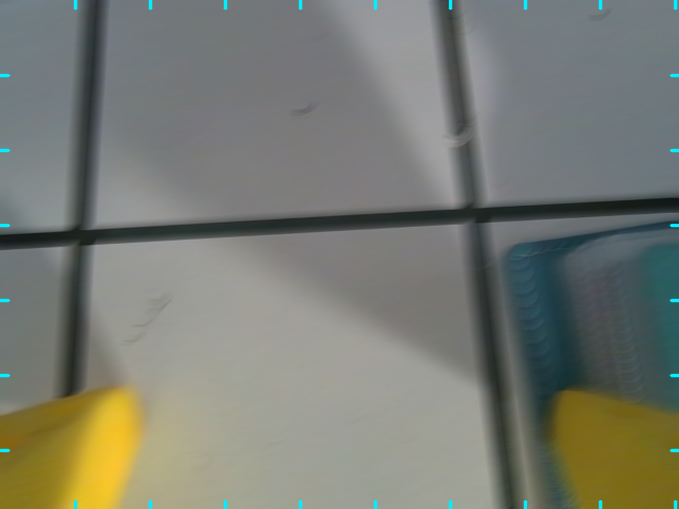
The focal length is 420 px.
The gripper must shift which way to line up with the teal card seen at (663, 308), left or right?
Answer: right
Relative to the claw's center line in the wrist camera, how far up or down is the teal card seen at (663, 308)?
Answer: up 2.3 centimetres
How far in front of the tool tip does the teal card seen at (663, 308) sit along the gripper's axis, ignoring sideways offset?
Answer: approx. 0.6 centimetres
